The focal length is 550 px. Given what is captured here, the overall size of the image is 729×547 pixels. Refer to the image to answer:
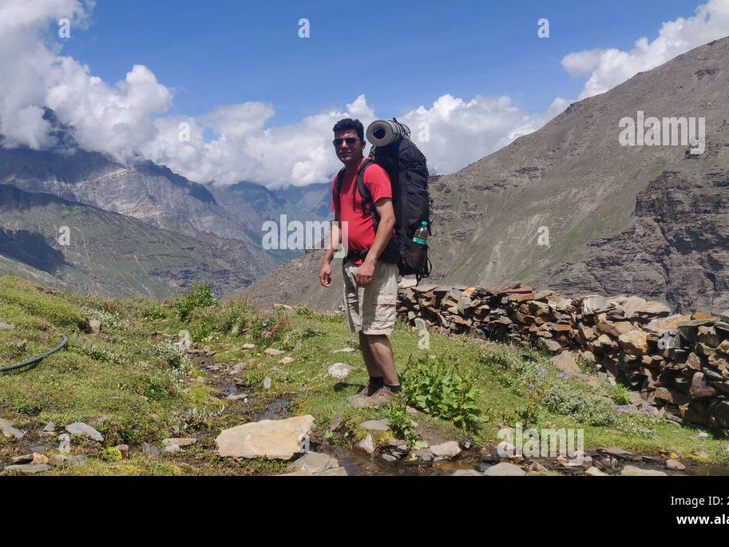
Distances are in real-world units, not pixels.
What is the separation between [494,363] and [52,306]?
34.5ft

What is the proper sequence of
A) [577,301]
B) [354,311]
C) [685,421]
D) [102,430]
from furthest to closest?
[577,301]
[685,421]
[354,311]
[102,430]

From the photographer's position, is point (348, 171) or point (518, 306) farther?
point (518, 306)

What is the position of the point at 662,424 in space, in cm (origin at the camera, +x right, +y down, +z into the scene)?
(494, 253, 981)

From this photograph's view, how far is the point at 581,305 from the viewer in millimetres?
14474

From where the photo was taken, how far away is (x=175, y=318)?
58.7ft

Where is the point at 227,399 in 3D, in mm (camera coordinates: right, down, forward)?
(-2511, 2315, 9879)

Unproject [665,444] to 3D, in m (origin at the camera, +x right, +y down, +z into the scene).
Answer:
(4.16, 2.39, 8.19)

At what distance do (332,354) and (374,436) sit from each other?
17.8 ft

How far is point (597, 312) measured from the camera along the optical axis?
544 inches

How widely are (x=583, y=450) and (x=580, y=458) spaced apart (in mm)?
457

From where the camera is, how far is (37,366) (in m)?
9.02

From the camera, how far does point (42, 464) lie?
5467 mm

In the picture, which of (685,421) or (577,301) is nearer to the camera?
(685,421)

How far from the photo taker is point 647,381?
1149cm

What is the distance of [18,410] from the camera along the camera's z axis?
7079 mm

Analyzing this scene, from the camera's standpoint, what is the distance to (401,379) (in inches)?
354

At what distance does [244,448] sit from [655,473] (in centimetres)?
456

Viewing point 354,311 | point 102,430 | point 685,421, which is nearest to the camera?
point 102,430

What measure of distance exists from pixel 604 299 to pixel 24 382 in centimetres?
1285

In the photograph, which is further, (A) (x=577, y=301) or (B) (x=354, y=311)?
(A) (x=577, y=301)

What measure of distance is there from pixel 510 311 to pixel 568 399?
250 inches

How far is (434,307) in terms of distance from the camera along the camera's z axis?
17.6 meters
